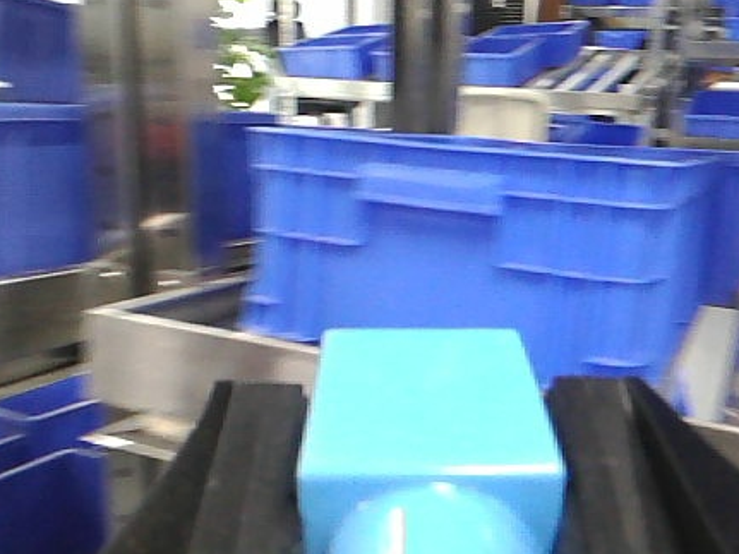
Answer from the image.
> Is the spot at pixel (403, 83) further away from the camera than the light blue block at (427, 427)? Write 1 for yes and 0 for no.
1
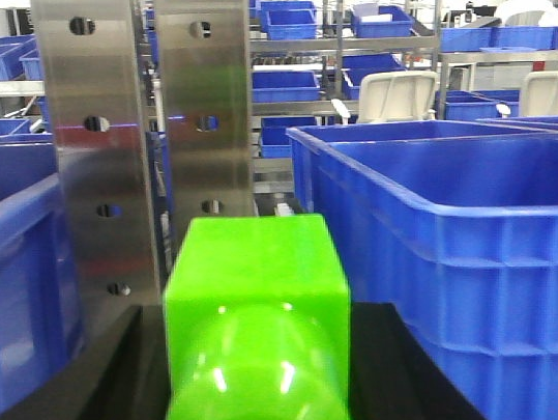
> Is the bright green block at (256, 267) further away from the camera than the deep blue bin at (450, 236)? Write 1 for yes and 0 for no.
0
